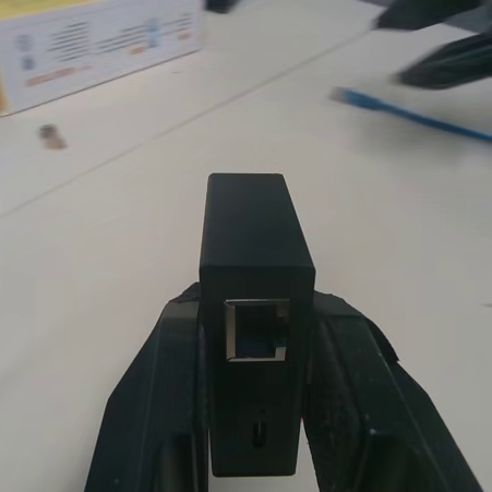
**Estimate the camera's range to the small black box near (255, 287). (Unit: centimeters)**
7.4

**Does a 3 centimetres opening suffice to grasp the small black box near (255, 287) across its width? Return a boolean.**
True

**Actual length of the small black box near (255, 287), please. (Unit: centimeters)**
7.0

